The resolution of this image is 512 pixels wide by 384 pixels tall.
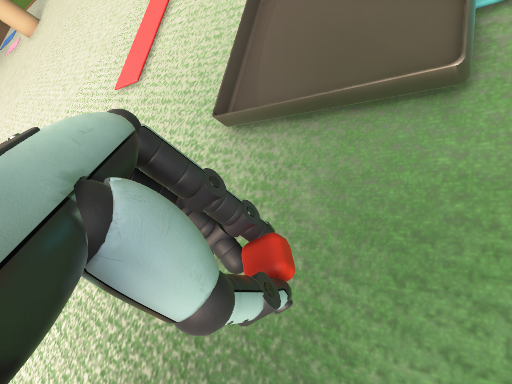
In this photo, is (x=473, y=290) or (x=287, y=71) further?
(x=287, y=71)

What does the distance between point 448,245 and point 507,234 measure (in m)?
0.03

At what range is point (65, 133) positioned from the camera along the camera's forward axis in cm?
8.3

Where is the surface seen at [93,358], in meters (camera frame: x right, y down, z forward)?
(-0.187, 0.191, 0.400)

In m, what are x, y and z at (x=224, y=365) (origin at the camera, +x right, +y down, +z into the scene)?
(-0.026, 0.143, 0.286)

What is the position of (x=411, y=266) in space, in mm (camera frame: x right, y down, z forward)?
(101, 48, 225)

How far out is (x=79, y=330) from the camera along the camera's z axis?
17.29 inches

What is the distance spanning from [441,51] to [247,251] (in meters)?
0.22

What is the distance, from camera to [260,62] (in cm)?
39.4

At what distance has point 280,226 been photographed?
30.3 cm

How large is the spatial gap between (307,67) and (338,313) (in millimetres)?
230

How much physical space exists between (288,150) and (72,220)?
27.6cm

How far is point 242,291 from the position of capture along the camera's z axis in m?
0.10

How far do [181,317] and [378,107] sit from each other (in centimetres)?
25.3

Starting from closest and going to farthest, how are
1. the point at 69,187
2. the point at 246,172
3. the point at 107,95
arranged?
the point at 69,187
the point at 246,172
the point at 107,95

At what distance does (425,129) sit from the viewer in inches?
9.99

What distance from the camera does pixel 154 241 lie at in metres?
0.08

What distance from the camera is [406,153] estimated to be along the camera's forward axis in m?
0.26

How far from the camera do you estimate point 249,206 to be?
0.15 m

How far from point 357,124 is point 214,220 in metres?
0.19

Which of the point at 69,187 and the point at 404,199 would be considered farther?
the point at 404,199

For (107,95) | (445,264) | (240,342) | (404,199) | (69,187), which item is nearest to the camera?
(69,187)

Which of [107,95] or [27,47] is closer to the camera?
[107,95]
